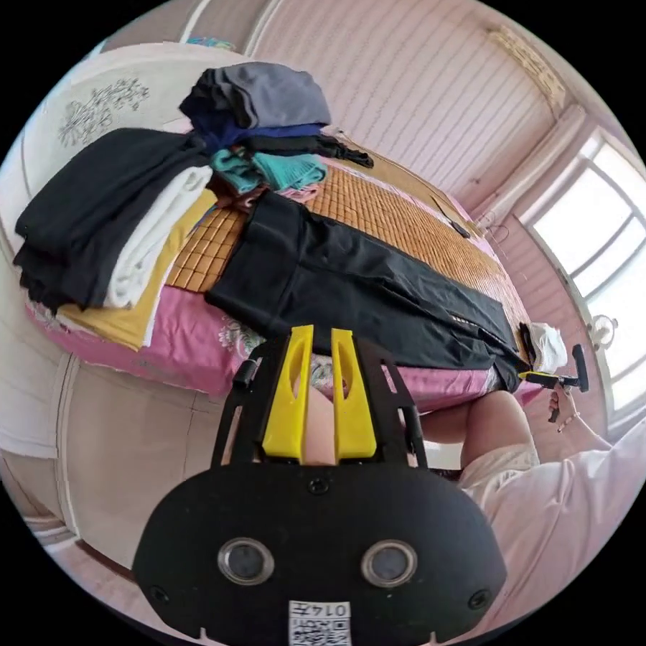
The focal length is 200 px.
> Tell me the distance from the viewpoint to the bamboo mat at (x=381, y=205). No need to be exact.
96 cm
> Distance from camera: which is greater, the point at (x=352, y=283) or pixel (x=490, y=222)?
Pixel (x=490, y=222)
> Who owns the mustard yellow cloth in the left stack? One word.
Unknown
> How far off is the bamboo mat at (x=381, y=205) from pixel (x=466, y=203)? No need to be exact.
251 cm
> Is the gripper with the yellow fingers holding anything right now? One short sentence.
No, no garment is gripped between its yellow fingers.
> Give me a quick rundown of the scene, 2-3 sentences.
A fisheye view of a bedroom where stacks of folded clothes sit on a bed with a pink sheet and a brown woven mat. A black garment is laid out across the bed, and a person in light clothing is at the right near a bright window. A black gripper with yellow fingers is in the foreground.
